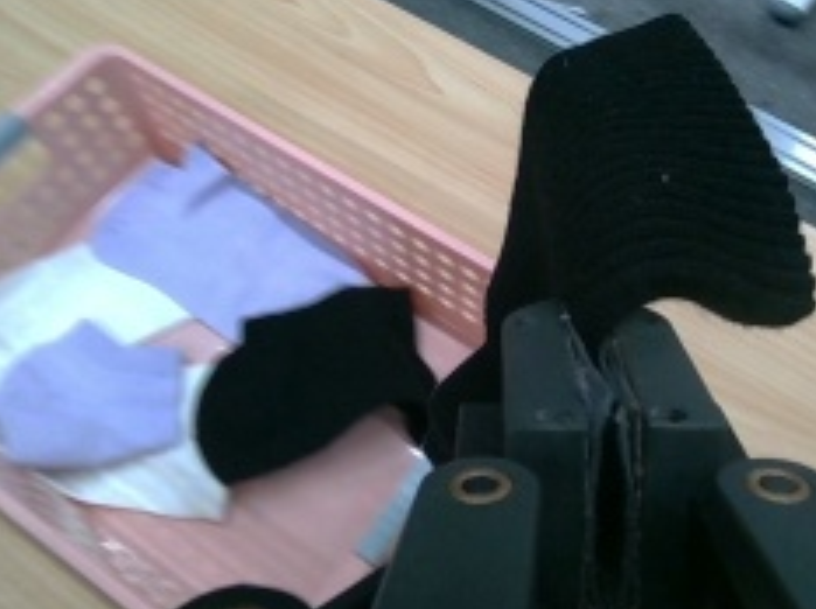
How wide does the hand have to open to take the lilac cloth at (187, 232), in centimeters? Approx. 7.7 centimeters
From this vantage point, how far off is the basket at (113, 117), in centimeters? Approx. 44.5 centimeters
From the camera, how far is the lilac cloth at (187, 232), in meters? Approx. 0.453 meters
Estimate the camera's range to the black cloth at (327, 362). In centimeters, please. Approx. 39.9 centimeters
